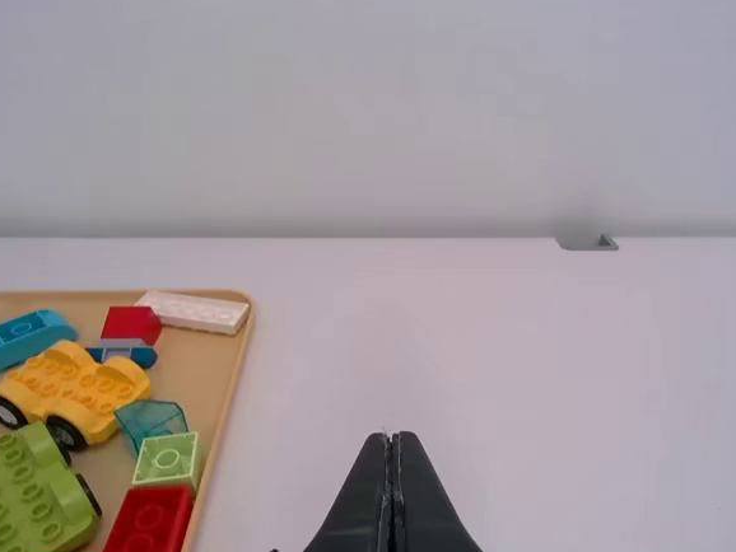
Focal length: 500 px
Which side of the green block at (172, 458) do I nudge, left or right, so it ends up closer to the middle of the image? left
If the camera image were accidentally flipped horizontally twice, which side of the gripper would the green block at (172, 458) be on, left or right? left
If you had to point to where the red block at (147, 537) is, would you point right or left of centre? left
